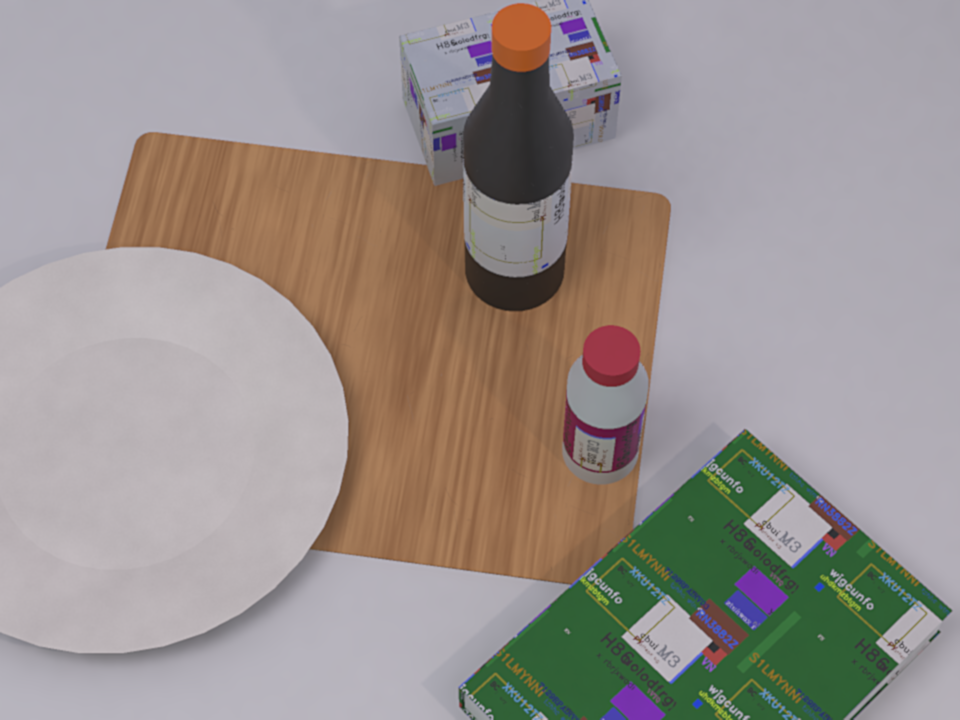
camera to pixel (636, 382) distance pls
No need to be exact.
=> 106 centimetres.
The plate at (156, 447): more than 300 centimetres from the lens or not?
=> No.
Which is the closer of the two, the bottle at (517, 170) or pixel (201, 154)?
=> The bottle at (517, 170).
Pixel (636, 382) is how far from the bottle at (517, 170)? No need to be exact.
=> 13 centimetres.
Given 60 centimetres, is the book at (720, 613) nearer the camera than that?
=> No.
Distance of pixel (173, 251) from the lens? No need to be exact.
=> 119 centimetres.
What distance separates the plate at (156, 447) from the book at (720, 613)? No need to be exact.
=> 33 centimetres.
